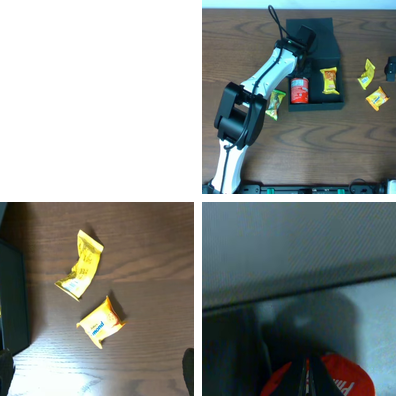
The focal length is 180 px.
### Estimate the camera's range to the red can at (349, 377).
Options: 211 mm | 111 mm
111 mm

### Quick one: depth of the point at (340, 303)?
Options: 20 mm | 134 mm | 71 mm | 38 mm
134 mm

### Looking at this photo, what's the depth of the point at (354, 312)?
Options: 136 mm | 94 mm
136 mm

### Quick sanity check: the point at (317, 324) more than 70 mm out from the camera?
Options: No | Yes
Yes

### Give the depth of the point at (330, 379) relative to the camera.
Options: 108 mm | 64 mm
64 mm

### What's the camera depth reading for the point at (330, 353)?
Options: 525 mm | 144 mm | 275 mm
144 mm

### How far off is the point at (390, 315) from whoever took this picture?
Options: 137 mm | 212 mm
137 mm

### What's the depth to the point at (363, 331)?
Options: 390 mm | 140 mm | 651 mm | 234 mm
140 mm

